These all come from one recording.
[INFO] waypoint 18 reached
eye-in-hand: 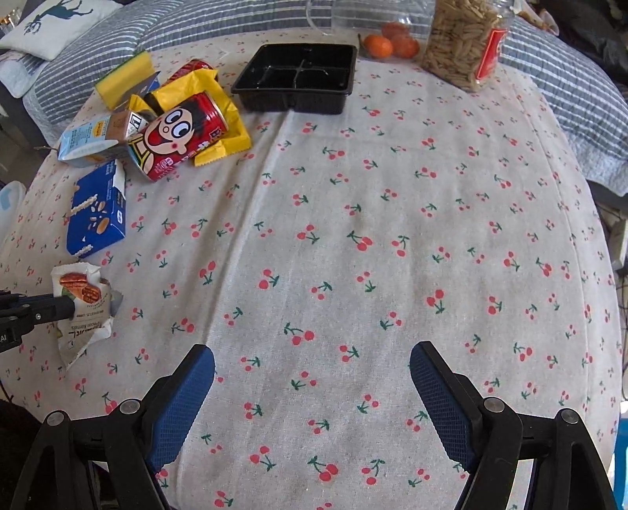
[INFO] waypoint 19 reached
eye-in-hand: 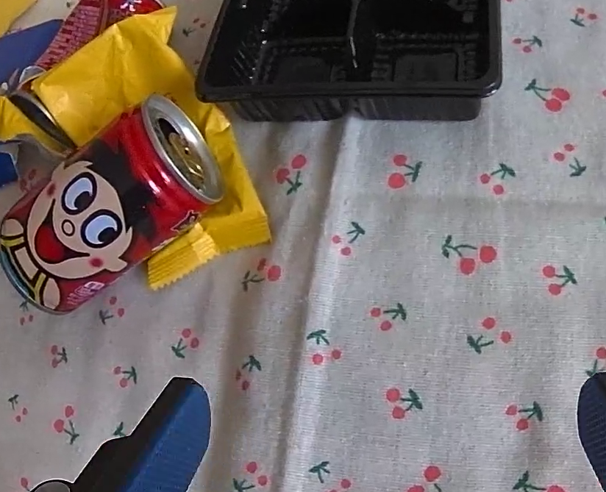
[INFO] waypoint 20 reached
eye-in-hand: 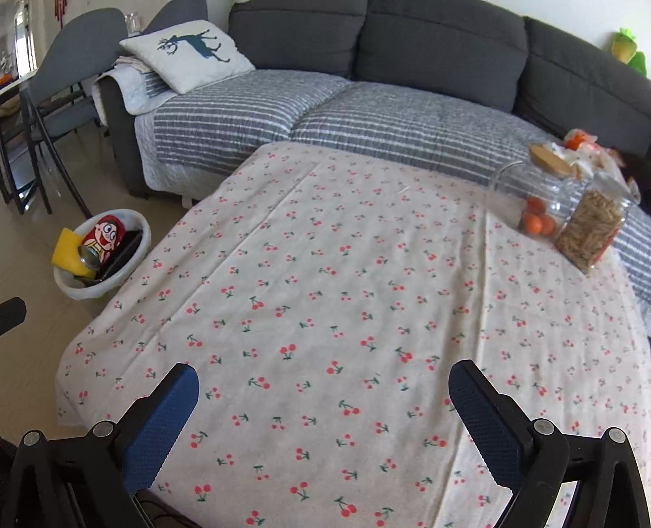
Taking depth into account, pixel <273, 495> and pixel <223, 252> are twenty-seven centimetres apart.
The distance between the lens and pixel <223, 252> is thirty-three centimetres.
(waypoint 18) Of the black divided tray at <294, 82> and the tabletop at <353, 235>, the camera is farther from the black divided tray.
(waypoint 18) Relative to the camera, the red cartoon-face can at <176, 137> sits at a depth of twenty centimetres.
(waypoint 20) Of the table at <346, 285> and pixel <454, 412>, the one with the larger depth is the table at <346, 285>.
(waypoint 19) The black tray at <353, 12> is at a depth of nineteen centimetres.
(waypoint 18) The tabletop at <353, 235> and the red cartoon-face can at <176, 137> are seventeen centimetres apart.
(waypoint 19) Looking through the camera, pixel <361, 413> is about seventeen centimetres away.
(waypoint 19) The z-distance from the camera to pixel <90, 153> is eighteen centimetres.
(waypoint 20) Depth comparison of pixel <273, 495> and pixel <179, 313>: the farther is pixel <179, 313>.
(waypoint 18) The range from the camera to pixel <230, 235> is twenty centimetres.
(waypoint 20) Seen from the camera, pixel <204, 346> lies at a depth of twenty-five centimetres.
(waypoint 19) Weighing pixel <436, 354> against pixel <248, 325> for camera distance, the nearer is pixel <436, 354>.
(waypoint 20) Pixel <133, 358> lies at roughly twenty-two centimetres from the camera.
